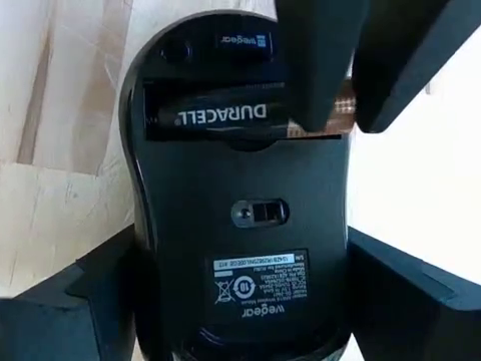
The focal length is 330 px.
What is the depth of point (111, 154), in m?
0.113
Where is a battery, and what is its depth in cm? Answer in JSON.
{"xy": [239, 111], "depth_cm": 7.4}
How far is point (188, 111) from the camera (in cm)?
7.4
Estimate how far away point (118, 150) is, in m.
0.113
